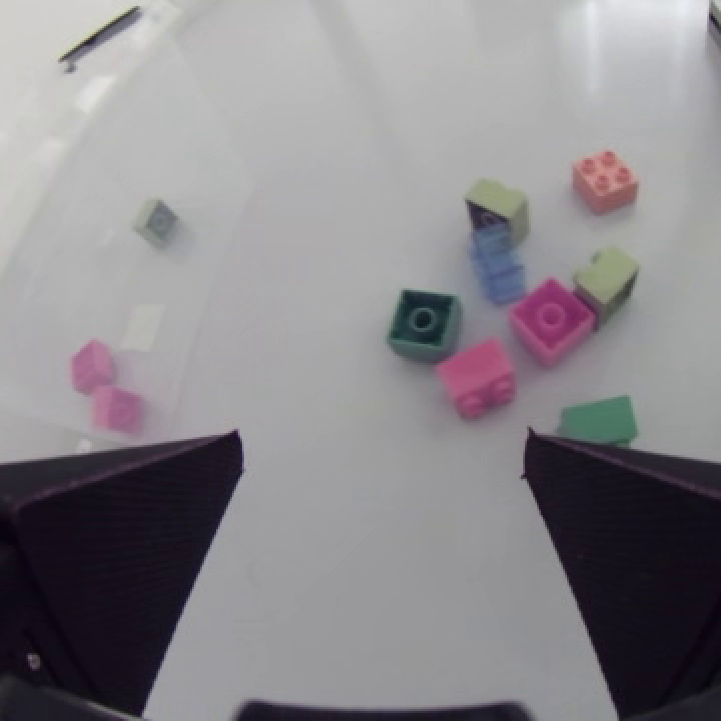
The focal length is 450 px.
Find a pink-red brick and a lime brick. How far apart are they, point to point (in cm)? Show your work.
Pink-red brick: pixel (475, 375), depth ≈ 20.1 cm
Lime brick: pixel (607, 279), depth ≈ 20.0 cm
Offset in the image plane ≈ 8.1 cm
Depth offset = 20.1 - 20.0 = 0.1 cm
Straight-line distance = √(offset in the image plane² + depth offset²) = √(8.1² + 0.1²) = 8.1 cm
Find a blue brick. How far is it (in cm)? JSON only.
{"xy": [495, 261], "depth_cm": 22.5}
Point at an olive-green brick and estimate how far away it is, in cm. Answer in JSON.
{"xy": [499, 211], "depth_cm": 23.7}
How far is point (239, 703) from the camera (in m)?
0.182
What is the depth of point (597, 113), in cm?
28.9
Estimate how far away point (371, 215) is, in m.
0.304
